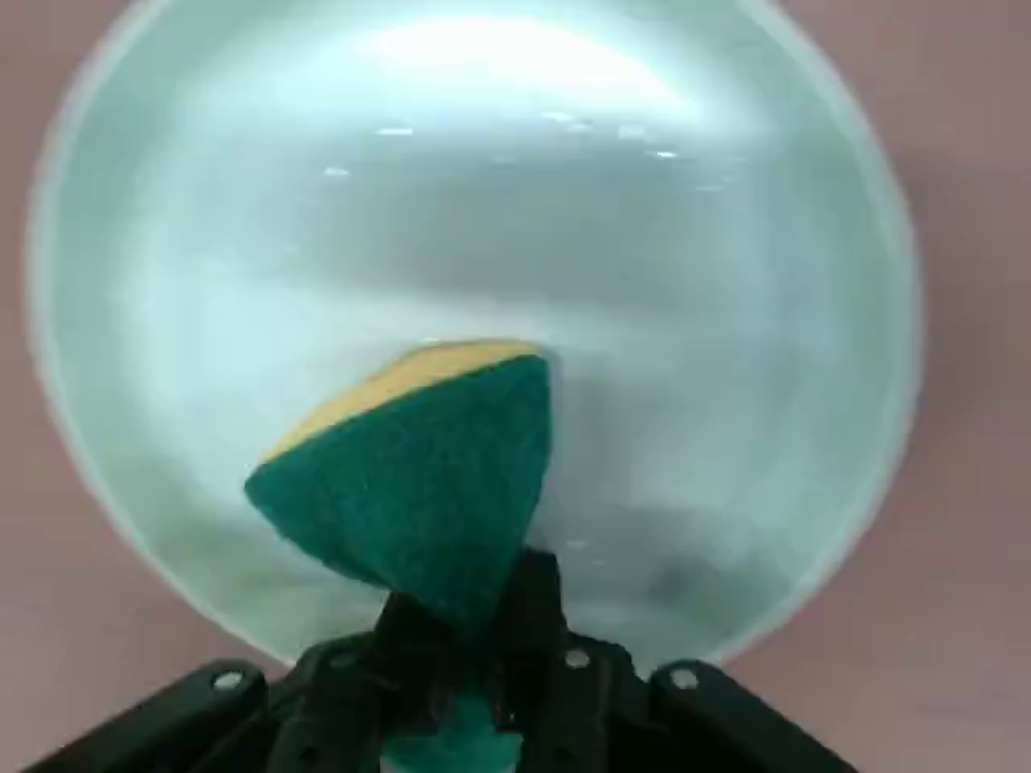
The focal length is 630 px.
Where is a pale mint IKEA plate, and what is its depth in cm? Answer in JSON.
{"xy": [292, 194], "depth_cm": 13.4}
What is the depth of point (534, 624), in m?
0.115
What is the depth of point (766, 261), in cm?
13.1
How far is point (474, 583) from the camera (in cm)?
12.4
